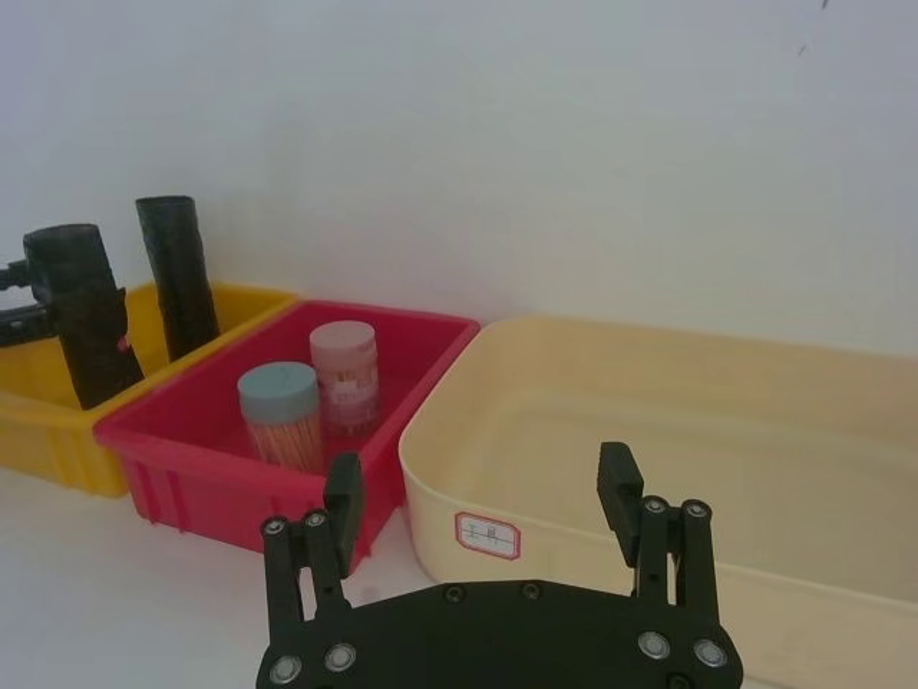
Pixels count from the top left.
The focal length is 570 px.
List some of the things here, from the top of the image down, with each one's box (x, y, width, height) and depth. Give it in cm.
1. black cylindrical object: [136, 195, 83, 165], 46.7 cm
2. black cylindrical object: [23, 224, 120, 185], 37.2 cm
3. yellow plastic bin: [0, 283, 297, 214], 36.6 cm
4. red plastic bin: [95, 301, 384, 265], 31.2 cm
5. beige plastic bin: [400, 317, 518, 372], 40.8 cm
6. jar with pink lid: [310, 322, 69, 114], 41.0 cm

